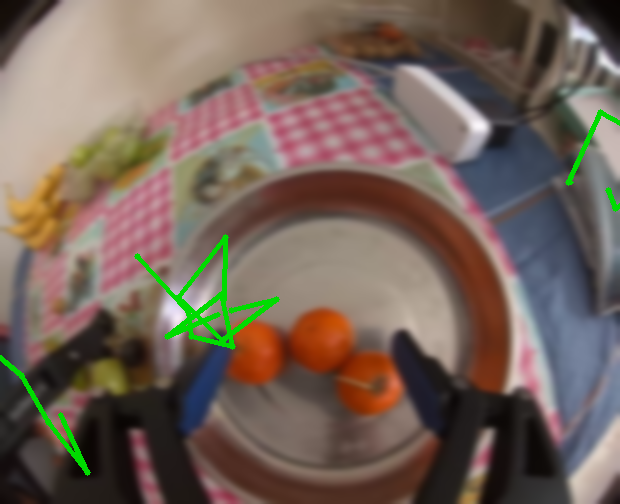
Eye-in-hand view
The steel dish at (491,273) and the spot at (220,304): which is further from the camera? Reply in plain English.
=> The spot at (220,304) is further away.
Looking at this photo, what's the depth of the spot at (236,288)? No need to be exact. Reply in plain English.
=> About 7 in from the camera.
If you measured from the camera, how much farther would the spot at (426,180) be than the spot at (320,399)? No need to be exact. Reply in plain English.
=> Looks like 2 in.
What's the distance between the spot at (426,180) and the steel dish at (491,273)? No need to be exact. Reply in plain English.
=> I get 4 in.
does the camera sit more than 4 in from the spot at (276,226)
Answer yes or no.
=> Yes.
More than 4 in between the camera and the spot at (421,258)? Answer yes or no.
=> Yes.
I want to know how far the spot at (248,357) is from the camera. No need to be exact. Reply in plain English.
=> Around 5 in.
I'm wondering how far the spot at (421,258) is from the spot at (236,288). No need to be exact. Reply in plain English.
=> About 5 in.
